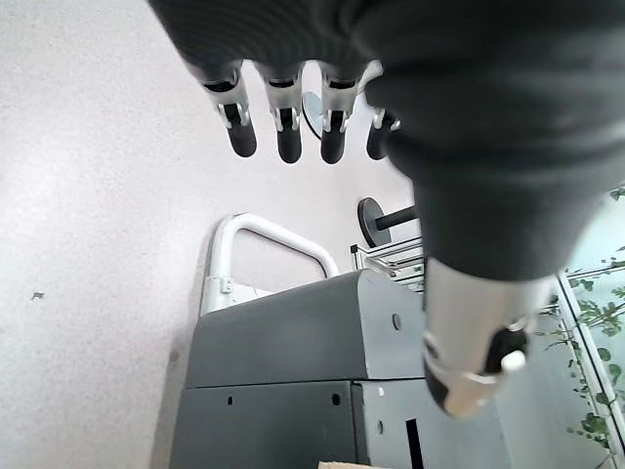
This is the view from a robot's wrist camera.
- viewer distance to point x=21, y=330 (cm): 46.2
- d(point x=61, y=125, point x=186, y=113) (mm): 318
